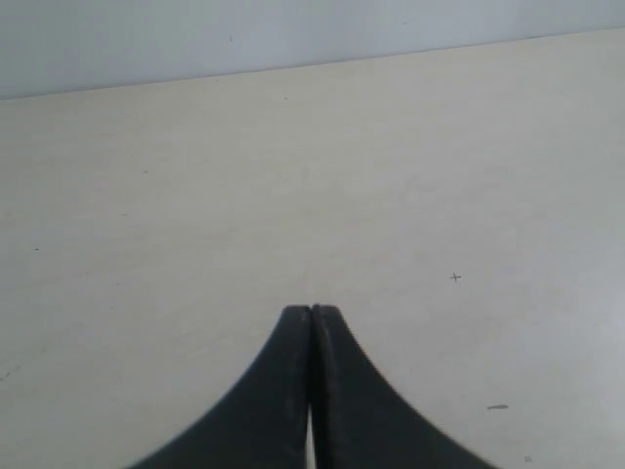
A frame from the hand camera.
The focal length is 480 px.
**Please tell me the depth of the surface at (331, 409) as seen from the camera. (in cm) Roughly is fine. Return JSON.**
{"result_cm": 7}

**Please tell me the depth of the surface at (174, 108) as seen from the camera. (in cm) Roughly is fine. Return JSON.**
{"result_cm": 54}

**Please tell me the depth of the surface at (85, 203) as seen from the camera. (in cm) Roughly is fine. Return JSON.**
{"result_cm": 42}

